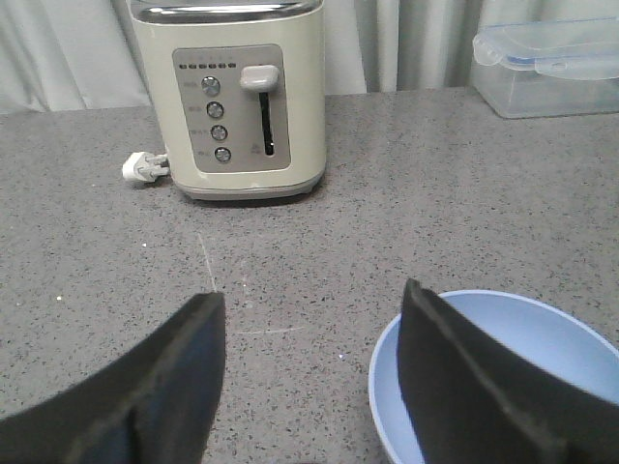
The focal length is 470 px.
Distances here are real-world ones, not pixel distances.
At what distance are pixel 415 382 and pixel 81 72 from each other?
64.6 cm

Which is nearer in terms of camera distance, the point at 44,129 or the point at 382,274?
the point at 382,274

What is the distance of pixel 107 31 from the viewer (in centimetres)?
59.2

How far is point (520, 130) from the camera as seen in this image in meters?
0.553

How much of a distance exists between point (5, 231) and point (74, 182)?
0.086 m

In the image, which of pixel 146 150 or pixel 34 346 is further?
pixel 146 150

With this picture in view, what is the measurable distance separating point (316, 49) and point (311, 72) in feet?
0.056

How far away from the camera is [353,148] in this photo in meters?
0.537

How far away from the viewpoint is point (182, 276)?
38.3 centimetres

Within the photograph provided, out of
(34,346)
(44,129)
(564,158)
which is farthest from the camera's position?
(44,129)

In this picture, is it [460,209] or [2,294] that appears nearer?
[2,294]

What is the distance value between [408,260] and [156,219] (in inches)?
9.22

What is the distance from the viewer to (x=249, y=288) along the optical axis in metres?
0.369

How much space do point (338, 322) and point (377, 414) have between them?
11.7 cm

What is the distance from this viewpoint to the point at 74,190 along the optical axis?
491 millimetres

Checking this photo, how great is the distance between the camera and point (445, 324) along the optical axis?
0.095 m

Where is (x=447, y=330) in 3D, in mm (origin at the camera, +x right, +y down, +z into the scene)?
(27, 23, 92)

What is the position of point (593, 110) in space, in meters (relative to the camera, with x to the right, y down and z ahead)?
(0.338, -0.119, 0.571)

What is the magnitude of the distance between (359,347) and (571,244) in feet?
0.679

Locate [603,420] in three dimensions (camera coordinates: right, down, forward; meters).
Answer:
(0.040, 0.029, 0.066)

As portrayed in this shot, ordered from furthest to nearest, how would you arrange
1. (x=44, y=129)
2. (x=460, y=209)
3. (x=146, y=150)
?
1. (x=44, y=129)
2. (x=146, y=150)
3. (x=460, y=209)

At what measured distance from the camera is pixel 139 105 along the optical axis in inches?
25.65

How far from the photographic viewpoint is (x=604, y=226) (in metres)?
0.411
